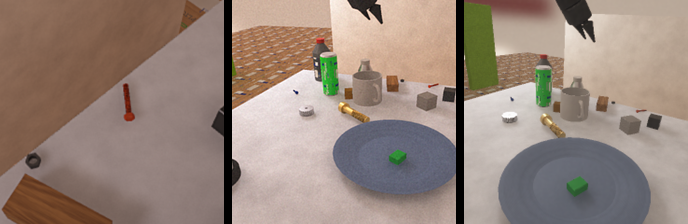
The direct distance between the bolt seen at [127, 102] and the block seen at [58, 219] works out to 14.0 centimeters.
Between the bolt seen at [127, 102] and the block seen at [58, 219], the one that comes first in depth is the block.
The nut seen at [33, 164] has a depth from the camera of 39.2 centimeters.
